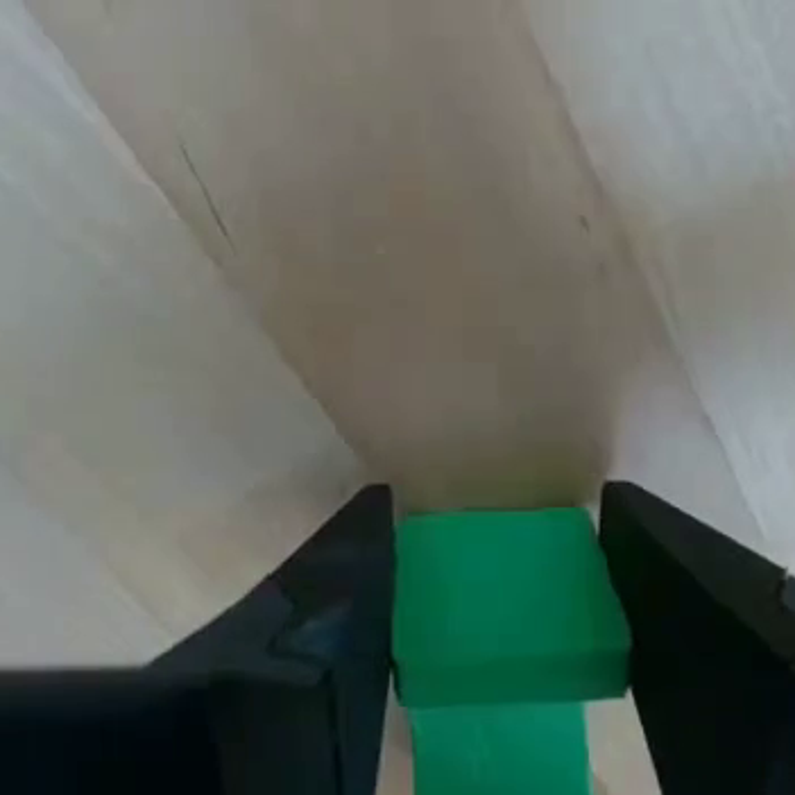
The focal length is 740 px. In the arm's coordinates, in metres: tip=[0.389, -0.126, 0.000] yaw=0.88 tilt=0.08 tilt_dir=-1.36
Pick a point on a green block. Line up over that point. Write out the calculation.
Green block: pixel (508, 623)
Going straight down, the gripper lands at: (490, 534)
Gap right in the image ≈ 0.001 m
Gap up in the image ≈ 0.001 m
Image right, in the arm's axes = (cos(yaw), sin(yaw)) = (cos(0.88), sin(0.88)) = (0.637, 0.771)
Image up, in the arm's axes = (-sin(yaw), cos(yaw)) = (-0.771, 0.637)
Move = gap right * image right + gap up * image up = 0.001 * (0.637, 0.771) + 0.001 * (-0.771, 0.637) = (0.000, 0.001) m
New position = tip + move = (0.389, -0.126) + (0.000, 0.001) = (0.389, -0.125) m
Distance to move = sqrt(0.000^2 + 0.001^2) = 0.001 m
Lined up before the move (within 0.02 m)? 0.001 < 0.02, so yes
